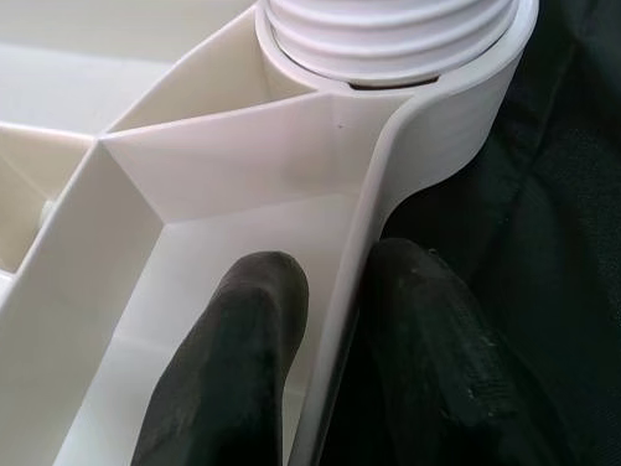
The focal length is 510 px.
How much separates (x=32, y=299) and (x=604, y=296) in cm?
12.8

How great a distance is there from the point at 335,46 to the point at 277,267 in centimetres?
4.4

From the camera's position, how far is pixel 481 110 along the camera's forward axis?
10.8 cm

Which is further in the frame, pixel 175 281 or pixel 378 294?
pixel 175 281

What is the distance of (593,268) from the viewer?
0.12 meters

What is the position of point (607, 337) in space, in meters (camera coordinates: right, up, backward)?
(0.067, -0.023, -0.116)

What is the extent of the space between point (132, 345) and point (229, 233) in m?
0.04

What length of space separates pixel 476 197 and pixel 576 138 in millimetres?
35

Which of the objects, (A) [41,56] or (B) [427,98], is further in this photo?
(A) [41,56]

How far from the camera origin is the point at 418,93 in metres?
0.10

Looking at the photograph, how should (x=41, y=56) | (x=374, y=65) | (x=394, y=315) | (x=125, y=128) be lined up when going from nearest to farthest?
(x=394, y=315), (x=374, y=65), (x=125, y=128), (x=41, y=56)

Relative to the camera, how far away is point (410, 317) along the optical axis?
0.229 ft

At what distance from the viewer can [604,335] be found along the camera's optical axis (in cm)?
11.7

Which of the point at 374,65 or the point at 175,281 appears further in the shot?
the point at 175,281

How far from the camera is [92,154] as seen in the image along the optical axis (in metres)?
0.12

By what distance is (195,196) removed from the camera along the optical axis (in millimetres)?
135

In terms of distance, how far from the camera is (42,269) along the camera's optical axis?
102 millimetres

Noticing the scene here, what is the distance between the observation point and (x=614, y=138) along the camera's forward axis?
0.14m

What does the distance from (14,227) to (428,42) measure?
11.3 centimetres

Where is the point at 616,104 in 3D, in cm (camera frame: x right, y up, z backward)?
(8.7, 3.6, -14.6)

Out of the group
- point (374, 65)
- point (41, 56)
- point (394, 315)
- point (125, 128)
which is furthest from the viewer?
point (41, 56)

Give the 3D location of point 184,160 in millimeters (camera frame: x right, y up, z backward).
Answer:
(-31, 18, -122)

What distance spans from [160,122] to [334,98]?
5.2cm
